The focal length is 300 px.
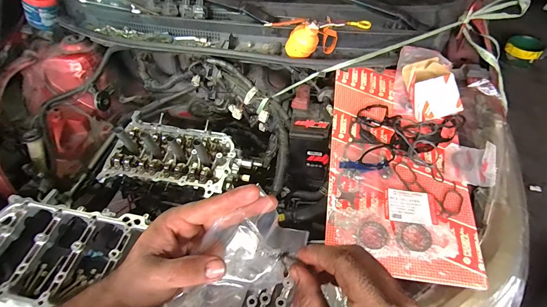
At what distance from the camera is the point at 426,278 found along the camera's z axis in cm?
54.9

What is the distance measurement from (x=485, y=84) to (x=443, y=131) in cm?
17.5

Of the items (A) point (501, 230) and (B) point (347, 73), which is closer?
(A) point (501, 230)

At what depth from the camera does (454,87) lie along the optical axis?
680 mm

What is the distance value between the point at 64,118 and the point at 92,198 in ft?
1.037

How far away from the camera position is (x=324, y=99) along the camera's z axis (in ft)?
2.646

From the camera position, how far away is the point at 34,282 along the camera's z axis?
0.622 meters

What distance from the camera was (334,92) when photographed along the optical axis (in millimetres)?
790

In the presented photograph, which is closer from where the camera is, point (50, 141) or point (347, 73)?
point (347, 73)

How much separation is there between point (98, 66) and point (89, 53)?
0.053m

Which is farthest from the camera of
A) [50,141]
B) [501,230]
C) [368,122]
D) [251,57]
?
[50,141]

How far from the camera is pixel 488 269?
555 mm

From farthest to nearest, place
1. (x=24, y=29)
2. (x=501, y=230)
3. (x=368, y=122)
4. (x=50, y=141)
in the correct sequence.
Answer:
1. (x=24, y=29)
2. (x=50, y=141)
3. (x=368, y=122)
4. (x=501, y=230)

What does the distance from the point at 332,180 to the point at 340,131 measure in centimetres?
13.3

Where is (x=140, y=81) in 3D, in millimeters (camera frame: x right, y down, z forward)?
(-608, -329, 1360)

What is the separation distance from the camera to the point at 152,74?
1346mm

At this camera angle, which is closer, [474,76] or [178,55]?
[474,76]

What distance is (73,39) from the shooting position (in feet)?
3.569

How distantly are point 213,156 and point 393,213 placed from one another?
57.4cm

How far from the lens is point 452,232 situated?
1.917 ft

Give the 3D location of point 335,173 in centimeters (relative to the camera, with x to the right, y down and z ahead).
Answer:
(14.0, 4.5, 67.5)

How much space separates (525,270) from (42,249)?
94.8 cm

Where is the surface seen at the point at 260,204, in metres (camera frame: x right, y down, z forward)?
(-0.011, 0.045, 0.261)
